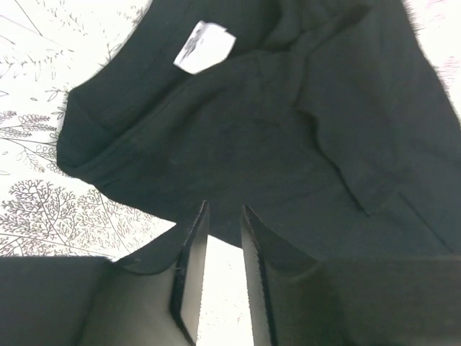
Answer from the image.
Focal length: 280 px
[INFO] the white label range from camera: 18.2 cm.
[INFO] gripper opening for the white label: 2.7 cm.
